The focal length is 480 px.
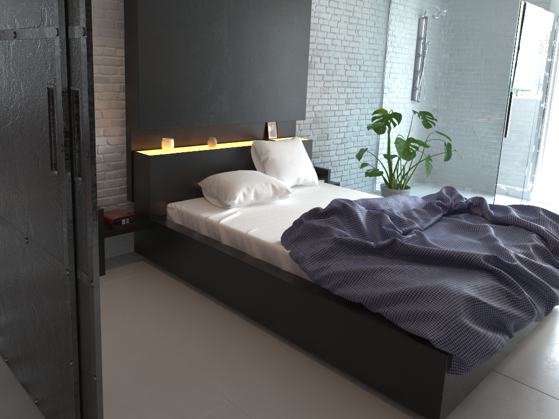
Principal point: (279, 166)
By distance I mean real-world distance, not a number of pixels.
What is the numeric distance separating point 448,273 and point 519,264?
1.12 ft

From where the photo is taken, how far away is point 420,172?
210 inches

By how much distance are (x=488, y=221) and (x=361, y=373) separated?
1278 millimetres

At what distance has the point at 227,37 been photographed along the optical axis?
3633 mm

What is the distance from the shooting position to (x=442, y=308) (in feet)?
6.20

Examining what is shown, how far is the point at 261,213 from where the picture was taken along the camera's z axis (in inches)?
125

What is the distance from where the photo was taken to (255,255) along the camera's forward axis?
8.80 ft

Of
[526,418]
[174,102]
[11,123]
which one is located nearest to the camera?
[11,123]

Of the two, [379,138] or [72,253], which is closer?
[72,253]

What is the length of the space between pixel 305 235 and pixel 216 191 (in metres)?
1.03

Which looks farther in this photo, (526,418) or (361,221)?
(361,221)

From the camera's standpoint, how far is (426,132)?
17.2 feet

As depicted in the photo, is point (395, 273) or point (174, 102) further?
point (174, 102)

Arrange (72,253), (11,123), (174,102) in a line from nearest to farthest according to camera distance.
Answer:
(72,253) → (11,123) → (174,102)

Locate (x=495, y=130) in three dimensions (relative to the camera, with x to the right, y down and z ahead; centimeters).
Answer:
(211, -36, 472)

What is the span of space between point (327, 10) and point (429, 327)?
351 cm

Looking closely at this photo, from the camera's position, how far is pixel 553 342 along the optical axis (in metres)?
2.58

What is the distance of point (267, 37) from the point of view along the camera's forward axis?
3920mm

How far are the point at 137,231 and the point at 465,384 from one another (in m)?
2.17

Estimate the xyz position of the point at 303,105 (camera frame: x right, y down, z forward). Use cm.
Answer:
(21, -56, 436)

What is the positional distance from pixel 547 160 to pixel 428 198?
121 inches

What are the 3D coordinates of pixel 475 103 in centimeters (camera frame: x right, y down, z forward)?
(196, -63, 483)

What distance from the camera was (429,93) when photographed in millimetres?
5160
